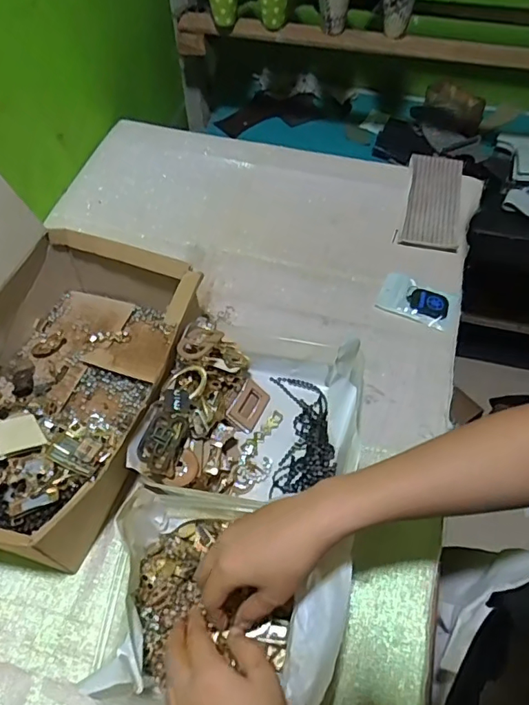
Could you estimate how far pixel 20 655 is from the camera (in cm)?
45.3

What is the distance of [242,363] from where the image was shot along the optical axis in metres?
0.55

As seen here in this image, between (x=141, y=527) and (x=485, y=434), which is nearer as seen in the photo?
(x=485, y=434)

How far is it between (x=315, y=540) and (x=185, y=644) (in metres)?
0.12

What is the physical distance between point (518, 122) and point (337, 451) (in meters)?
0.90

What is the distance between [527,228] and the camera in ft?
2.91

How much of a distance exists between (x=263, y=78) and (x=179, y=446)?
1021 mm

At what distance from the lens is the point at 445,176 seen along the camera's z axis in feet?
2.48

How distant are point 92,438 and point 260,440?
177 mm

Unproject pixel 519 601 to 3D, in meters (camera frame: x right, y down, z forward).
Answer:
(0.147, 0.144, 0.294)

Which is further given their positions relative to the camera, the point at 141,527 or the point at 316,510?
the point at 141,527

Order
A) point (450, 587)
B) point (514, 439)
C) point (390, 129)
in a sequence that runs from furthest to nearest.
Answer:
point (390, 129) → point (450, 587) → point (514, 439)

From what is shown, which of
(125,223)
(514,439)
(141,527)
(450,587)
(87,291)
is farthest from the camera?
(125,223)

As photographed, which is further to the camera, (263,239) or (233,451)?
(263,239)

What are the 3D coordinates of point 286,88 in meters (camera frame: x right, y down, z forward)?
(0.051, -0.608, 1.171)

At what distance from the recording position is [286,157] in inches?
31.86

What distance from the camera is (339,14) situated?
0.78m

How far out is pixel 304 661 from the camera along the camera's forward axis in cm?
38.8

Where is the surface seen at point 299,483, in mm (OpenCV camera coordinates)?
(35, 132, 514)

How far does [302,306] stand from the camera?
2.209 ft

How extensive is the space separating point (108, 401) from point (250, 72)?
0.95 meters

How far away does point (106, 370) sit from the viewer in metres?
0.60

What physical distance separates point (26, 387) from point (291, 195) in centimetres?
46.2
